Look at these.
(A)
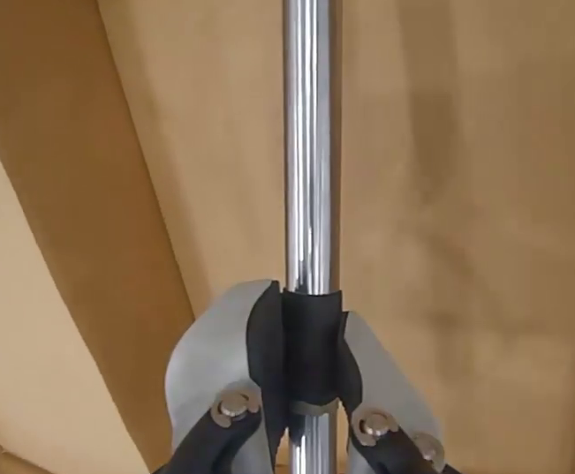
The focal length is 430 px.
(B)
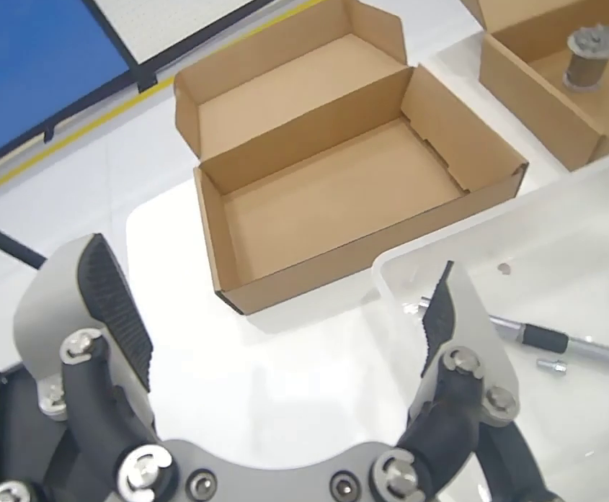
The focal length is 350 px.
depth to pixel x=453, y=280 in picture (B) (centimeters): 11.5
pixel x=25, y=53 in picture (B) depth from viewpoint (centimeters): 168.9
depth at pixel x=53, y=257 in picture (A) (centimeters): 17.1
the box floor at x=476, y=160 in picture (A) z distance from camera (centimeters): 16.8
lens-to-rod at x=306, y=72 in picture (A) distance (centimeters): 12.1
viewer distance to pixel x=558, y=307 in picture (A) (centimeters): 17.3
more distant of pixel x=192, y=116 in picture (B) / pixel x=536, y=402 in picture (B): pixel x=192, y=116 in picture (B)
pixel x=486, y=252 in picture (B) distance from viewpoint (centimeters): 36.6
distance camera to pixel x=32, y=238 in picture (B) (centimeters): 159.8
